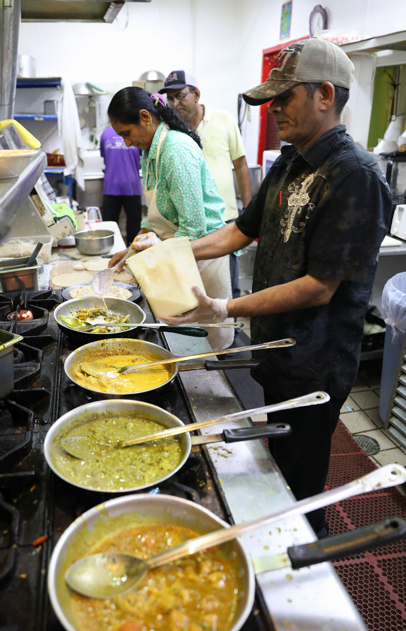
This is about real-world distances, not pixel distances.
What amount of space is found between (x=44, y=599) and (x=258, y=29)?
762 cm

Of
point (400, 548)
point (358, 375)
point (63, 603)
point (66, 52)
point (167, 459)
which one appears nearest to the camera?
point (63, 603)

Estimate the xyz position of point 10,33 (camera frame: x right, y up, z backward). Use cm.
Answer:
(-85, 124, -201)

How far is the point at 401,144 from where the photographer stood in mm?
3584

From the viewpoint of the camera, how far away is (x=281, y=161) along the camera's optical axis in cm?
174

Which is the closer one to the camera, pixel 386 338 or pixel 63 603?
pixel 63 603

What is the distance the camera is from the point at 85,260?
9.96 feet

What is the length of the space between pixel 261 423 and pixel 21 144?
84.4 inches

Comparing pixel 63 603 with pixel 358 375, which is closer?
pixel 63 603

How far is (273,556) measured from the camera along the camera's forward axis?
91 cm

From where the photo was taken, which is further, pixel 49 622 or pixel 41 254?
pixel 41 254

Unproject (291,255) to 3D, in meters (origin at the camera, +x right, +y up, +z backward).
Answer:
(0.30, 0.21, -1.56)

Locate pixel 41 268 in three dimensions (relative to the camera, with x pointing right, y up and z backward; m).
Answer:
(-0.99, 0.29, -2.80)

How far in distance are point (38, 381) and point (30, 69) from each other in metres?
6.49

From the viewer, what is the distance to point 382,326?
3.65m

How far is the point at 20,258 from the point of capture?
2334 mm

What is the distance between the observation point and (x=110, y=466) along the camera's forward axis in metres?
1.09

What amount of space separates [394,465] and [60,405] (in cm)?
93

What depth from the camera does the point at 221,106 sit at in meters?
7.78

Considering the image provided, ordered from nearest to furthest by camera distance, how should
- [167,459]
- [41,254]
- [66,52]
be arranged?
[167,459], [41,254], [66,52]

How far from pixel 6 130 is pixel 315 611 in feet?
6.06

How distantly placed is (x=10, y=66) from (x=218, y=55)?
620 centimetres

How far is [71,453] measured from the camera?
112 centimetres
